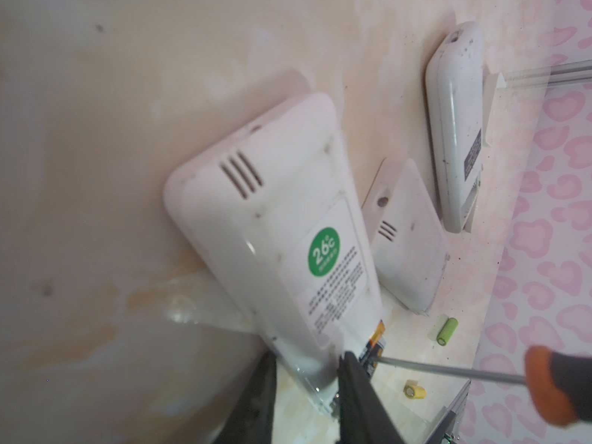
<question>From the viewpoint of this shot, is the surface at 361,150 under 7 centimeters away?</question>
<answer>no</answer>
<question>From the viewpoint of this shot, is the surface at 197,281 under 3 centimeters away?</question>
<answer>no</answer>
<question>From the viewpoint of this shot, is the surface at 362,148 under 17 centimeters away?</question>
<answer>yes</answer>
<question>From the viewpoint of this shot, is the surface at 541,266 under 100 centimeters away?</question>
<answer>yes</answer>
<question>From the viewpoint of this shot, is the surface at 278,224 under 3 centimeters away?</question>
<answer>no</answer>
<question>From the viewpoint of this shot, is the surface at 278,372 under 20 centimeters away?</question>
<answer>yes</answer>
